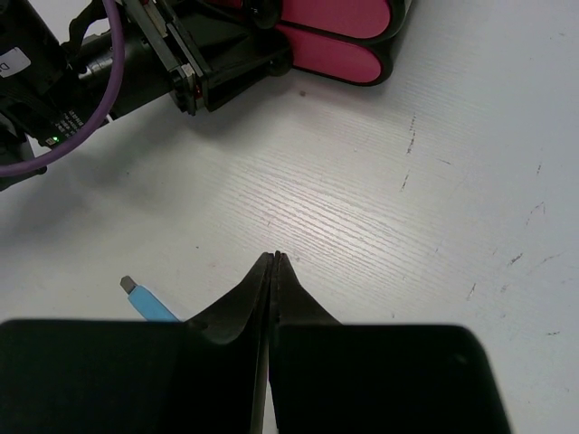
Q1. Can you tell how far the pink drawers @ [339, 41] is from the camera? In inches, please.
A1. It's 10.8 inches away.

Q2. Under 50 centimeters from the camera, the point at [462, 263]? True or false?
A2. True.

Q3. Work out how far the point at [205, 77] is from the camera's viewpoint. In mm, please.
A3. The point at [205, 77] sits about 260 millimeters away.

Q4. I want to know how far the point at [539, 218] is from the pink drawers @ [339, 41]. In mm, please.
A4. Best guess: 215 millimeters.

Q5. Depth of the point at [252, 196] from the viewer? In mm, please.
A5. Somewhere near 324 millimeters.

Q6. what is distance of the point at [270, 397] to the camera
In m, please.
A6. Roughly 0.060 meters.

